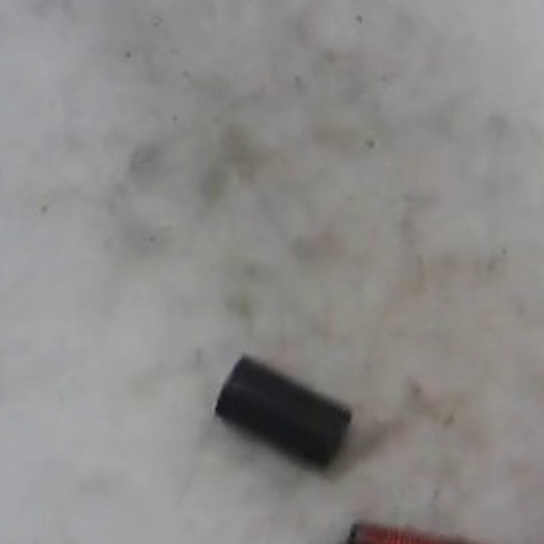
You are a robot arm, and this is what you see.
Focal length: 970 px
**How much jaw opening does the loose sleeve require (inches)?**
0.7

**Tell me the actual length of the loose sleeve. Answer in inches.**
1.4

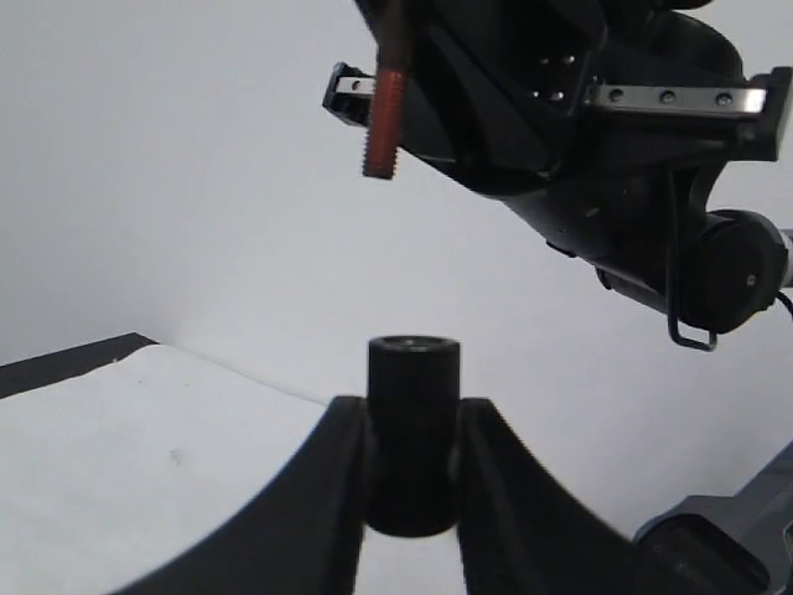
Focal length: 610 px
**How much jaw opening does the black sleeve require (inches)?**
0.6

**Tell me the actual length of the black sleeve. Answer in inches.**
1.3

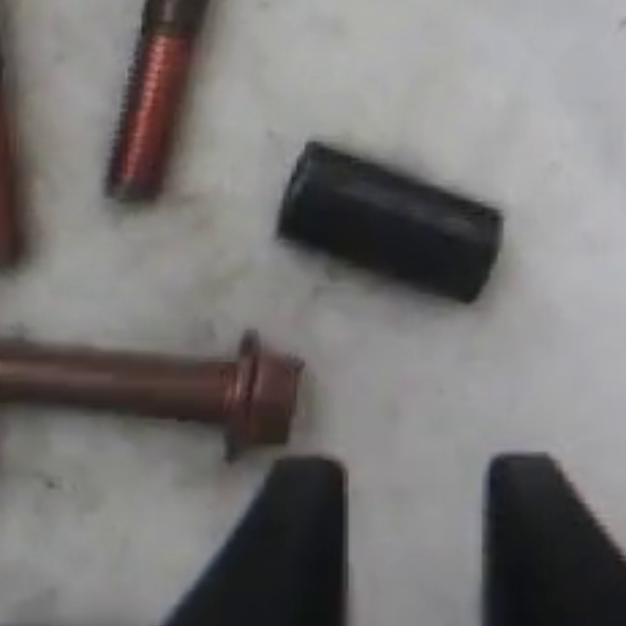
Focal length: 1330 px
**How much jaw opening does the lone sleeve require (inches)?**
0.7

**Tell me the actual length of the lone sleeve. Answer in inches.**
1.4

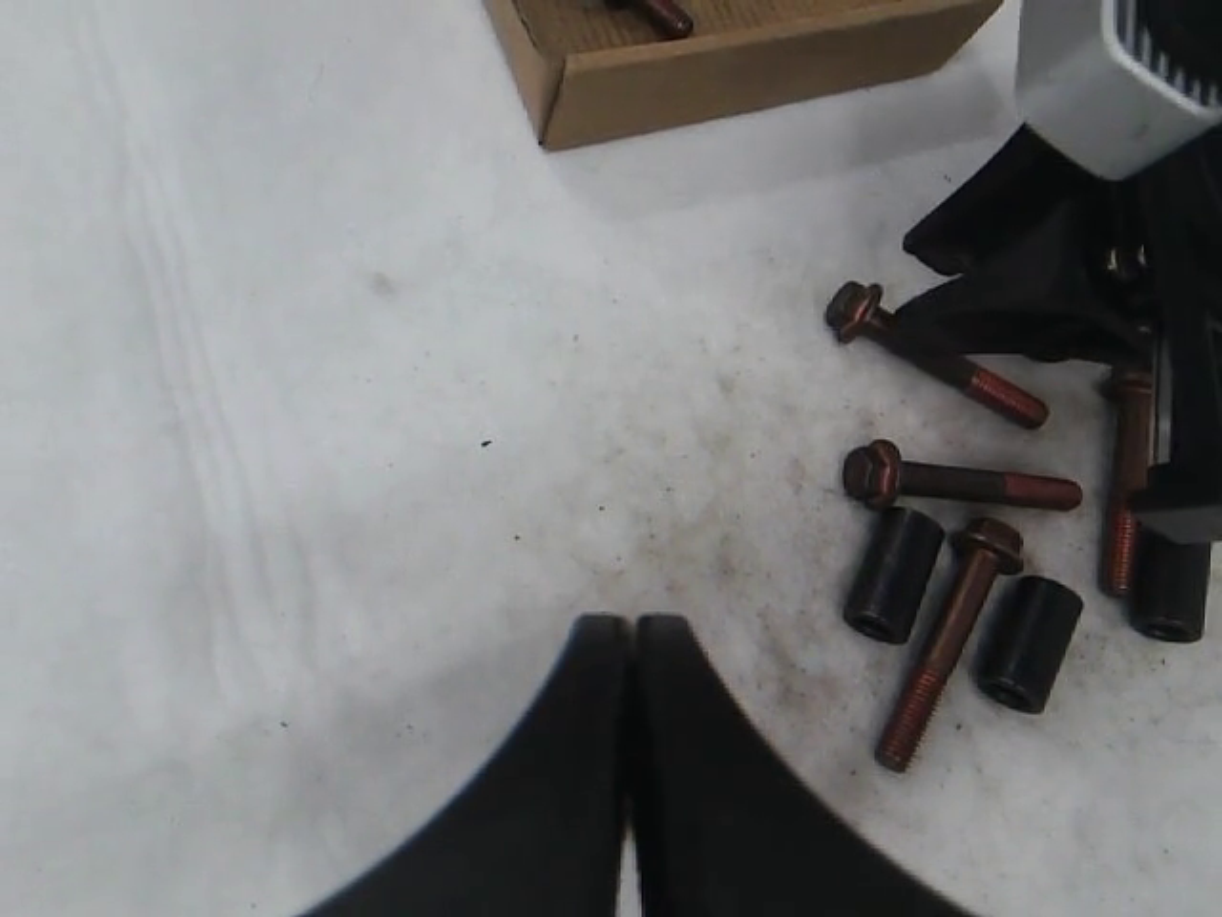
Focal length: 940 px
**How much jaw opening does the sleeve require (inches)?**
0.7

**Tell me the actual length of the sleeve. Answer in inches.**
1.4

